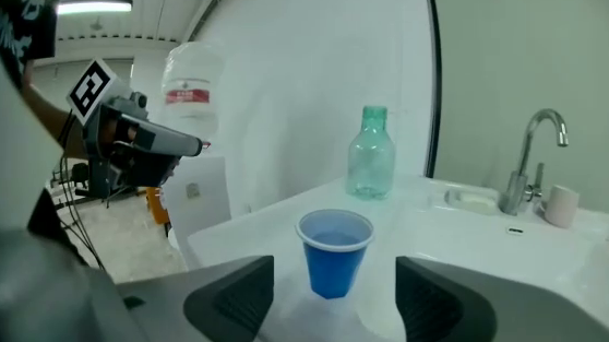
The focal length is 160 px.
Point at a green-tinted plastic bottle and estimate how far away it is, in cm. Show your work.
Position in the image: (369, 155)
Edge pixels: (348, 150), (395, 154)
Size in the image = √((395 − 348)² + (154 − 150)²) = 47 px
Physical size ≈ 12.3 cm
Depth = focal length × physical size ÷ size in the image = 160 × 12.3 ÷ 47 = 41.9 cm
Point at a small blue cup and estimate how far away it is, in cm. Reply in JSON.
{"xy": [335, 252], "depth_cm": 12.2}
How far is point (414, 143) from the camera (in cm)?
47.1
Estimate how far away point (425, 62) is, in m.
0.40
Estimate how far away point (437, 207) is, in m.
0.37
